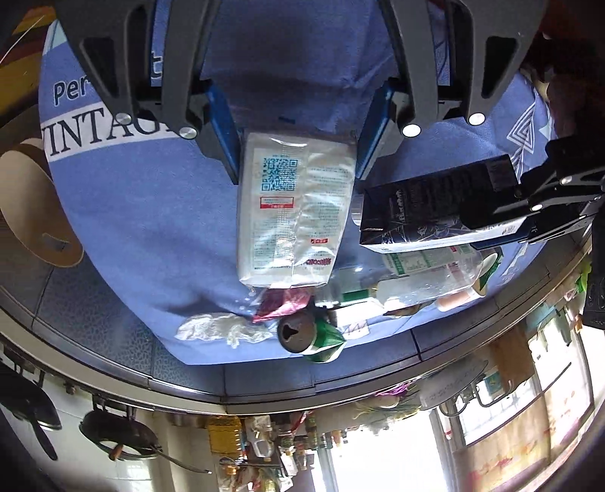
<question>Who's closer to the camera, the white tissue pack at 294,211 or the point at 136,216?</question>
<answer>the white tissue pack at 294,211</answer>
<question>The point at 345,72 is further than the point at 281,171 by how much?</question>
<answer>2.3 cm</answer>
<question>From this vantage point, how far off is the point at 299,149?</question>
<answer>10.1 cm</answer>
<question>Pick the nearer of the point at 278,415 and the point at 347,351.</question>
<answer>the point at 347,351</answer>
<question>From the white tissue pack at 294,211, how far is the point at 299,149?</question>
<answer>3.1 cm</answer>
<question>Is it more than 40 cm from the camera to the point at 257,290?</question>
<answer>no</answer>
